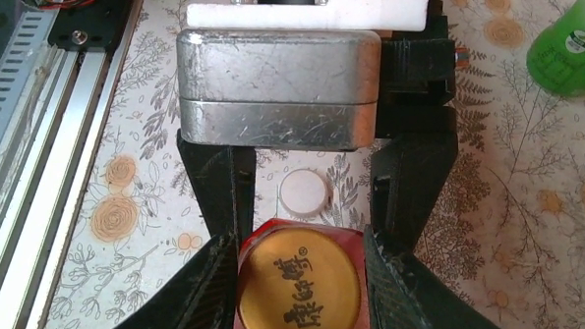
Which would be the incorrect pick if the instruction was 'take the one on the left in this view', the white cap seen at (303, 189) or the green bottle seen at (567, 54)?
The green bottle
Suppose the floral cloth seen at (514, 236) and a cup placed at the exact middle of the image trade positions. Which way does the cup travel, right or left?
Right
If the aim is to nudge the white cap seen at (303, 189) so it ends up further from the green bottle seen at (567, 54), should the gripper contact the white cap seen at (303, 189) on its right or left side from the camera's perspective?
Right
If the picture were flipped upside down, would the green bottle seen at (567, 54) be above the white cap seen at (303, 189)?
No
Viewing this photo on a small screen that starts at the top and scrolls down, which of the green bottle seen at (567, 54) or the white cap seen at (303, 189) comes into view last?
The white cap
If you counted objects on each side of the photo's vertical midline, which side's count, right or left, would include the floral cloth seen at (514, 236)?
Right
